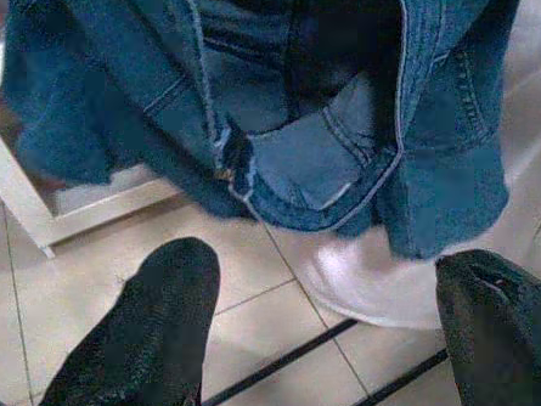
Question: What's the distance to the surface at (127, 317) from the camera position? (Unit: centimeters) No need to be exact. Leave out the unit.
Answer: 7

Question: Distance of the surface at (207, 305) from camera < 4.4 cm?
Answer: No.

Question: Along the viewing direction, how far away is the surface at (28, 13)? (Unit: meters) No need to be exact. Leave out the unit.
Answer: 0.31

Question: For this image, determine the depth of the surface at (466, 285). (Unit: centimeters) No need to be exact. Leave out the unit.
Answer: 9

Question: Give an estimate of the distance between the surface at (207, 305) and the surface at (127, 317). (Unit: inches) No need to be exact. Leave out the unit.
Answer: 1

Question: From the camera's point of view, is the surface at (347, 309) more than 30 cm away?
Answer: Yes.

